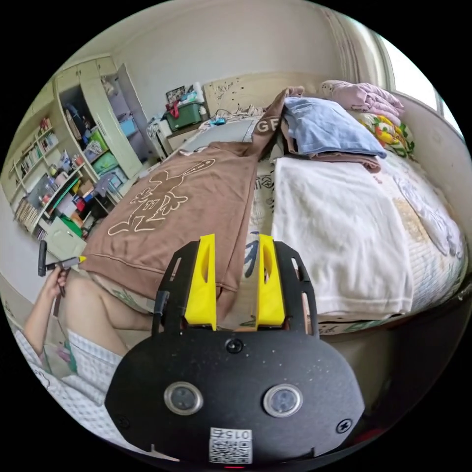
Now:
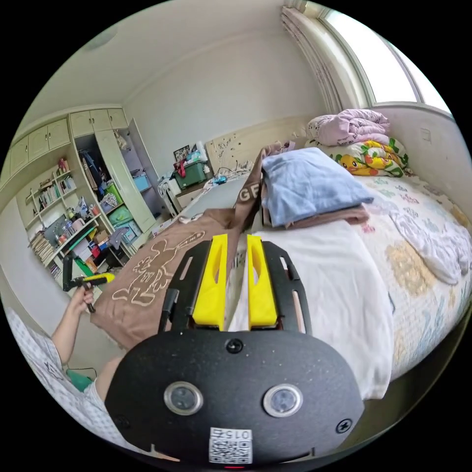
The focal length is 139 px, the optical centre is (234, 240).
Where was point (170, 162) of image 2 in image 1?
[161, 105]
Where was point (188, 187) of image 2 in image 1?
[180, 129]
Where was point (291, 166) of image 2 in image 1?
[318, 107]
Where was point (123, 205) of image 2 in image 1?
[108, 151]
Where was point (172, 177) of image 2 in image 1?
[164, 118]
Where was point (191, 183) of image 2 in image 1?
[184, 124]
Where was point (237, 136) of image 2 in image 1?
[240, 81]
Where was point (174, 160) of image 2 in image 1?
[166, 101]
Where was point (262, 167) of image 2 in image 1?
[284, 104]
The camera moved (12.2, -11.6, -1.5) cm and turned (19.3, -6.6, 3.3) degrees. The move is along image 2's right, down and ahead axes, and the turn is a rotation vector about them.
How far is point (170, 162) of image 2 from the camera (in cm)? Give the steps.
Match in image 1: (161, 105)
Lens distortion: too large to triangulate
Depth by eye ~ 260.7 cm
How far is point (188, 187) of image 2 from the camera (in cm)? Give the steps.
Match in image 1: (180, 129)
Lens distortion: too large to triangulate
Depth by eye ~ 247.9 cm
